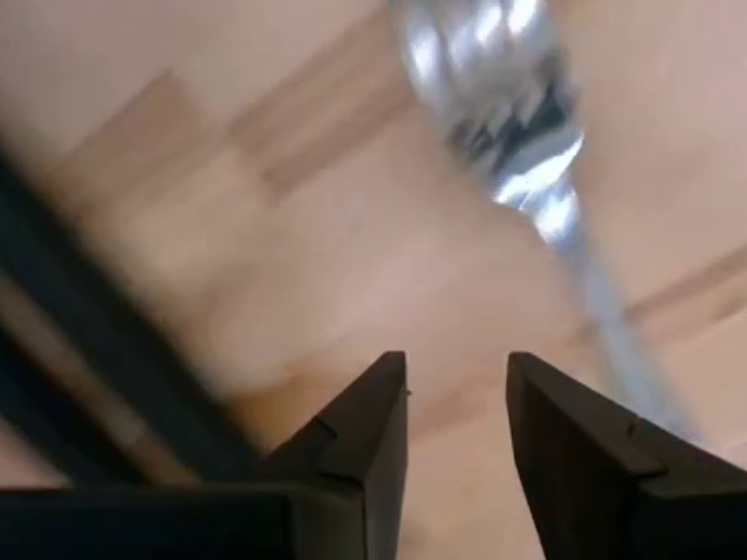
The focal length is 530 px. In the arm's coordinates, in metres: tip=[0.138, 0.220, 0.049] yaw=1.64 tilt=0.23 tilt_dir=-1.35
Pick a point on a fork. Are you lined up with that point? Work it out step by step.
Fork: pixel (515, 120)
Spot straight below the gripper: (484, 284)
Offset right in the image ~ 0.005 m
Offset up in the image ~ 0.047 m
Image right, in the arm's axes = (cos(yaw), sin(yaw)) = (cos(1.64), sin(1.64)) = (-0.069, 0.998)
Image up, in the arm's axes = (-sin(yaw), cos(yaw)) = (-0.998, -0.069)
Move = offset right * image right + offset up * image up = 0.005 * (-0.069, 0.998) + 0.047 * (-0.998, -0.069) = (-0.047, 0.002) m
New position = tip + move = (0.138, 0.220) + (-0.047, 0.002) = (0.091, 0.222) m
Distance to move = sqrt((-0.047)**2 + 0.002**2) = 0.047 m
Lined up (within 0.02 m)? 0.047 >= 0.02, so no
